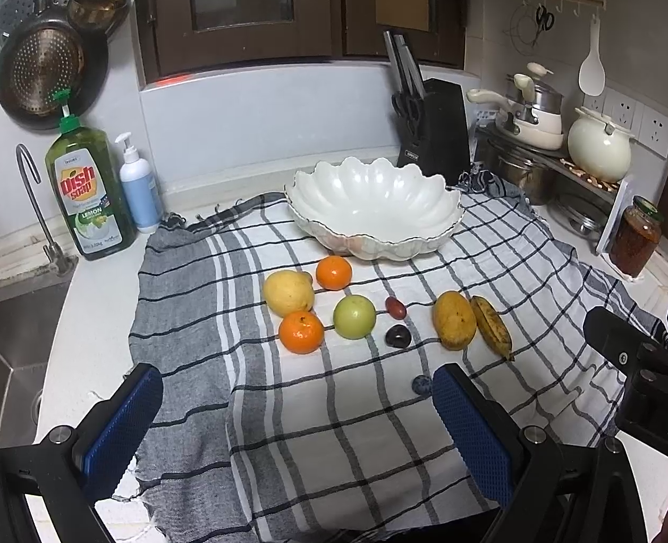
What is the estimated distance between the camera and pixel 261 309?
1.283ft

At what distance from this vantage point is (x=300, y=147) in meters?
0.627

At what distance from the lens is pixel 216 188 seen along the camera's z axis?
589mm

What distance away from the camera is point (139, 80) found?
42.0 centimetres

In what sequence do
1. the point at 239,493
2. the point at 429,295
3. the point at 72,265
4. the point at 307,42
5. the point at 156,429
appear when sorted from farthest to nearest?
the point at 307,42
the point at 72,265
the point at 429,295
the point at 156,429
the point at 239,493

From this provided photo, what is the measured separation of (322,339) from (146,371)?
0.261m

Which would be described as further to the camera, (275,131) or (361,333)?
(275,131)

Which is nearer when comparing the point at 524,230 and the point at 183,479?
the point at 183,479

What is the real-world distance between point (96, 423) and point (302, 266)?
1.315ft

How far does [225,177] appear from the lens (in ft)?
1.940

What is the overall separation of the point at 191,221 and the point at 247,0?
44.7 centimetres

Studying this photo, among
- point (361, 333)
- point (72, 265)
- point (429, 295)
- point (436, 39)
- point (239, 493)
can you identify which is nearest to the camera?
point (239, 493)

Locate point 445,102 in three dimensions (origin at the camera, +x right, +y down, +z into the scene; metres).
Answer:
(0.224, -0.324, 0.549)

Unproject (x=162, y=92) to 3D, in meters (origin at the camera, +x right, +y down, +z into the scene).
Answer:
(-0.288, -0.313, 0.448)

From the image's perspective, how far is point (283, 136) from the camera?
1.963 feet

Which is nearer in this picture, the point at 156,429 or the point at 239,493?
the point at 239,493

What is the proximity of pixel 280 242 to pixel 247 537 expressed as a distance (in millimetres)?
406

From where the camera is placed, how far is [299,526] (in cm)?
20.4

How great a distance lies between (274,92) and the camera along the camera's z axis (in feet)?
1.757

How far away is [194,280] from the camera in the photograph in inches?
16.86

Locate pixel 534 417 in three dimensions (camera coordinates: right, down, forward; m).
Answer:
(0.219, 0.152, 0.276)

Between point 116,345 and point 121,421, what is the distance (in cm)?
34.3

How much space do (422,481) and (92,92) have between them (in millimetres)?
694
